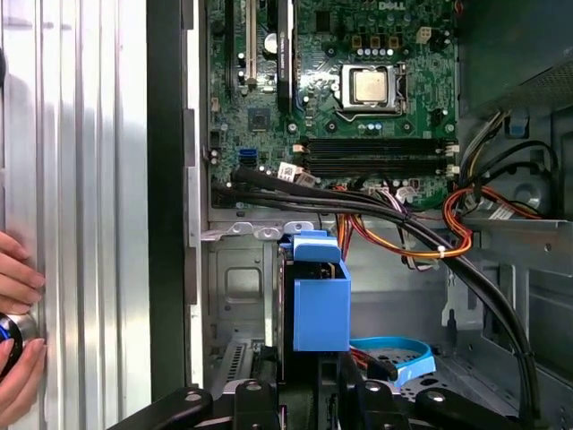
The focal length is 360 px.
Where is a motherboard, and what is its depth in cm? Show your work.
Location: (333, 91)
Edge pixels: (211, 102), (455, 103)
Size in the image = sqrt((455 - 211)**2 + (103 - 102)**2) = 244 px
True size ~ 24.2 cm
Depth = focal length * true size / size in the image = 360 * 24.2 / 244 = 35.7 cm
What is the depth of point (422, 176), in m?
0.350
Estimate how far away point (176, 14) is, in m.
0.189
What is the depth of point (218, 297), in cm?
35.7
